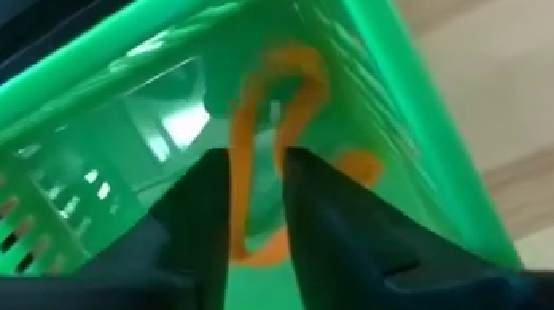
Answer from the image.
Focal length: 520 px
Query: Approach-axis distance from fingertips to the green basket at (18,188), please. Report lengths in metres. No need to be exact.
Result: Looks like 0.02 metres.
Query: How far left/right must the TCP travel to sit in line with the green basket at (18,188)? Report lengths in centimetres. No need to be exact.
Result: Should be 6 centimetres left.
